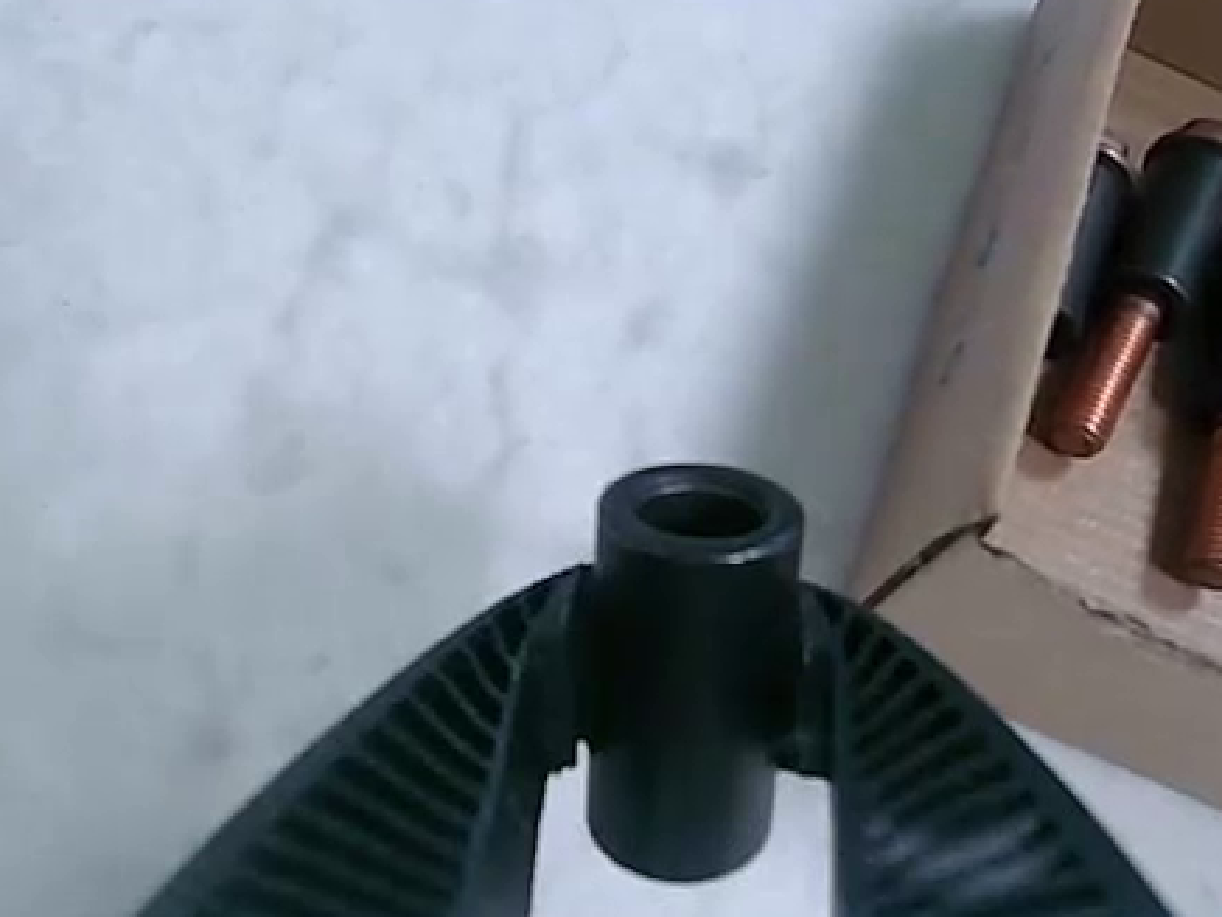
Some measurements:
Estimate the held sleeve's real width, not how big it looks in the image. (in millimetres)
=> The true width of the held sleeve is 21 mm.
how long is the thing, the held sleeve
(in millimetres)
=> End to end, the held sleeve spans about 41 mm.
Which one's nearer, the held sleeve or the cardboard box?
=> Depth-wise, of the held sleeve and the cardboard box, the nearer is the held sleeve.
